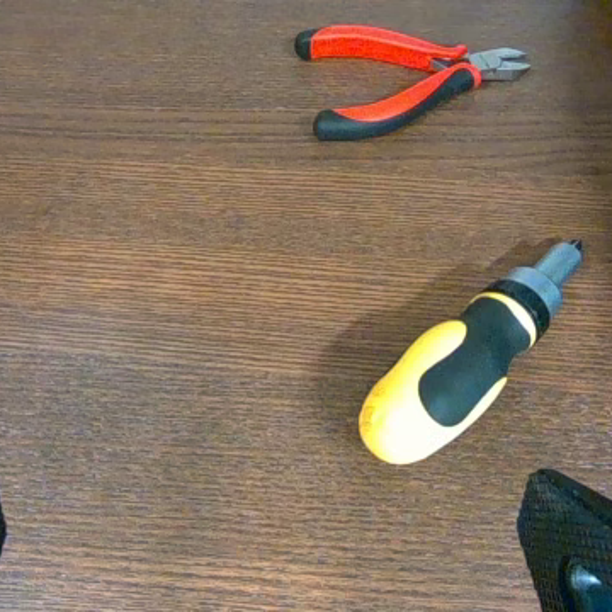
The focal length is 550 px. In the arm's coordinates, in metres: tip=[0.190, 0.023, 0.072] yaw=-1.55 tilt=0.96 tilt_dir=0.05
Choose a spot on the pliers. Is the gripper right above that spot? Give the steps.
Pliers: at (461, 68)
Going straight down, the gripper lands at: (270, 551)
Gap right in the image ≈ 0.086 m
Gap up in the image ≈ 0.202 m
Image right, in the arm's axes = (cos(yaw), sin(yaw)) = (cos(-1.55), sin(-1.55)) = (0.021, -1.000)
Image up, in the arm's axes = (-sin(yaw), cos(yaw)) = (1.000, 0.021)
Move = gap right × image right + gap up × image up = 0.086 × (0.021, -1.000) + 0.202 × (1.000, 0.021) = (0.204, -0.082) m
Goal = tip + move = (0.190, 0.023) + (0.204, -0.082) = (0.394, -0.059) m
Distance to move = √(0.204² + (-0.082)²) = 0.220 m
Lined up (within 0.02 m)? 0.220 ≥ 0.02, so no
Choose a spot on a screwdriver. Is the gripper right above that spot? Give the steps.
Screwdriver: at (442, 383)
Going straight down, the gripper lands at: (270, 551)
Gap right in the image ≈ 0.051 m
Gap up in the image ≈ 0.043 m
Image right, in the arm's axes = (cos(yaw), sin(yaw)) = (cos(-1.55), sin(-1.55)) = (0.021, -1.000)
Image up, in the arm's axes = (-sin(yaw), cos(yaw)) = (1.000, 0.021)
Move = gap right × image right + gap up × image up = 0.051 × (0.021, -1.000) + 0.043 × (1.000, 0.021) = (0.044, -0.050) m
Goal = tip + move = (0.190, 0.023) + (0.044, -0.050) = (0.234, -0.027) m
Distance to move = √(0.044² + (-0.050)²) = 0.067 m
Lined up (within 0.02 m)? 0.067 ≥ 0.02, so no
